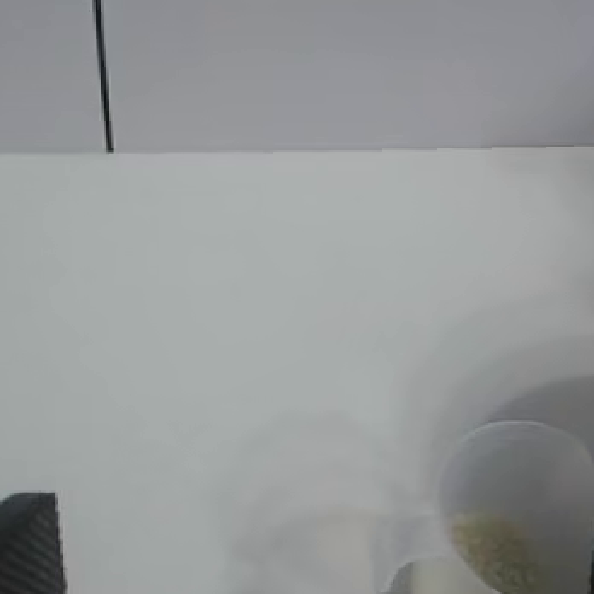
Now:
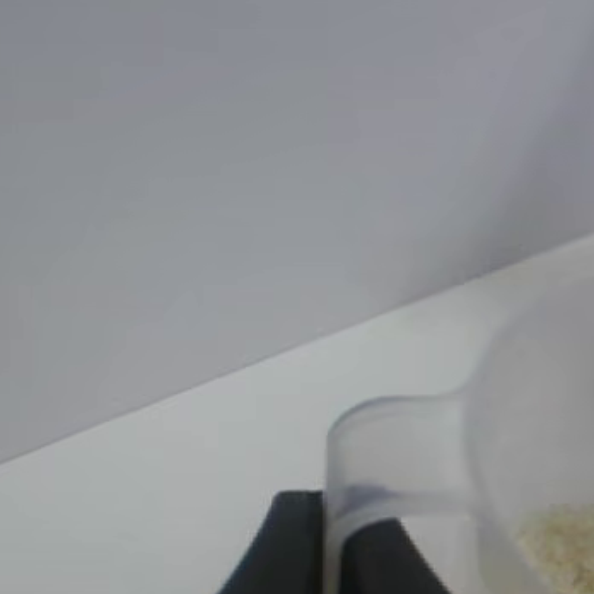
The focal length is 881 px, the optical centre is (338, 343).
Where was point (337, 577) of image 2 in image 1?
on the gripper
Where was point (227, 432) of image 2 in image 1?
[324, 183]
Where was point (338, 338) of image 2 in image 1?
[437, 143]
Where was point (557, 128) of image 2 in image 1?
out of view
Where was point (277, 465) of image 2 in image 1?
[358, 223]
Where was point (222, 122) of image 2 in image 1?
out of view
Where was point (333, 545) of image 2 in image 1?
on the gripper
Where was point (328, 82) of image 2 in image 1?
out of view
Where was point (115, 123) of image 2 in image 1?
out of view
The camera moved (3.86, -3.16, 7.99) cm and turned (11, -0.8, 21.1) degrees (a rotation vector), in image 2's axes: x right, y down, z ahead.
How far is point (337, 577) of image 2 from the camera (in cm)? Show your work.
In image 1: it moves with the camera, so can't triangulate
Depth by eye: about 10.7 cm
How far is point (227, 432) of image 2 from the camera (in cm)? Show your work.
In image 1: (324, 183)
Lens distortion: small
With the camera's turn undone = (324, 183) rotated by (-11, 0.8, -21.1) degrees = (311, 363)
Parallax in x = 311 - 227 = 84 px
Pixels from centre = 311 - 338 = -27 px
Depth = (focal length * move right - pixels from centre * move ahead) / parallax = (881 * 3.86 - (-27) * 7.99) / 84 = (3400.66 - (-215.73)) / 84 = 3616.39 / 84 = 43.1 cm
